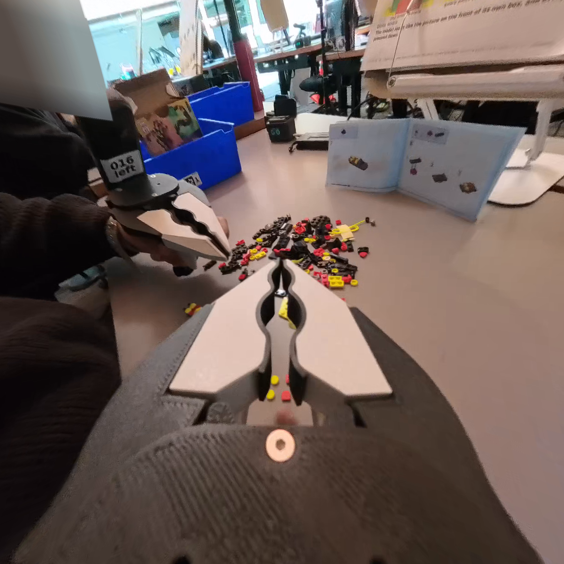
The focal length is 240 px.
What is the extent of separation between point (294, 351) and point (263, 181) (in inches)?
20.98

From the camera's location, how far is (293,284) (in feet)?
0.354

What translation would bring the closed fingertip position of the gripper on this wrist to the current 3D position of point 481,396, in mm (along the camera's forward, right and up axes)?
(32, 155, -104)

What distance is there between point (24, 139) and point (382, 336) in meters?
1.192

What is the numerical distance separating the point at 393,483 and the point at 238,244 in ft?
1.204

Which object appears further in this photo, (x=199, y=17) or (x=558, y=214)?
(x=199, y=17)

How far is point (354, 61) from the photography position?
1.788m

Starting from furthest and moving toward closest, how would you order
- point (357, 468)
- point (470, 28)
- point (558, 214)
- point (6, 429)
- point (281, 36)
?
point (281, 36) → point (558, 214) → point (470, 28) → point (6, 429) → point (357, 468)

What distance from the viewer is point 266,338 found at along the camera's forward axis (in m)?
0.080

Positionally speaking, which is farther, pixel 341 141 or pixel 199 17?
pixel 199 17

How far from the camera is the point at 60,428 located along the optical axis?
0.183m

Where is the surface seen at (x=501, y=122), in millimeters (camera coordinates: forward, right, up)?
(1511, 1402, 1019)

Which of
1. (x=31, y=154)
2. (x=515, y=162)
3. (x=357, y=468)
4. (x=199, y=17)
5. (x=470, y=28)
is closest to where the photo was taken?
(x=357, y=468)

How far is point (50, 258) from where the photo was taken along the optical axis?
33.8 cm

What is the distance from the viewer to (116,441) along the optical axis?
0.054 meters

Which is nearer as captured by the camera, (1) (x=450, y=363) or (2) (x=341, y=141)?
(1) (x=450, y=363)

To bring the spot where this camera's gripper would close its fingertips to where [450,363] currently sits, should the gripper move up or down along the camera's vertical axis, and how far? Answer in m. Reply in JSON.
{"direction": "down", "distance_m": 0.085}

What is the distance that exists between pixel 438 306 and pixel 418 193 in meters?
0.213

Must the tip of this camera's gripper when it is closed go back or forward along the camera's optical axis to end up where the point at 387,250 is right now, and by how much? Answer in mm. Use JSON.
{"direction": "forward", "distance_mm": 161}

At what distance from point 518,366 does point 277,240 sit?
0.305 meters

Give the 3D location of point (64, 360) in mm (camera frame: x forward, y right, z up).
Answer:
(211, -194, -70)

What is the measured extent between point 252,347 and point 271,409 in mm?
160

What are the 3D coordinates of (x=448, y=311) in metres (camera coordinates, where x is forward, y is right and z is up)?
(0.238, 0.168, -0.030)

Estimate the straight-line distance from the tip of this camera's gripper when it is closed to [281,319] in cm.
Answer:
13.3

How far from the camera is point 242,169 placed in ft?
2.026

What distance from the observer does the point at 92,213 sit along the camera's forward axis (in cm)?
32.8

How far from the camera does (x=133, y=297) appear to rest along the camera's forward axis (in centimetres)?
35.2
